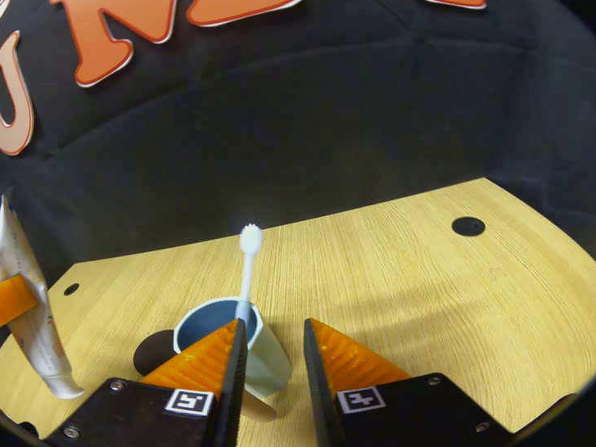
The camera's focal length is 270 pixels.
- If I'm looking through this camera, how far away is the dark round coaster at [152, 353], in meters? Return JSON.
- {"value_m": 0.259}
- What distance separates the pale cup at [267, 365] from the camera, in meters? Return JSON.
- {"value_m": 0.183}
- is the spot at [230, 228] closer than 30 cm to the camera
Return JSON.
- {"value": false}
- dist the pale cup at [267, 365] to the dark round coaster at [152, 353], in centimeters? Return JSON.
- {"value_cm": 18.4}
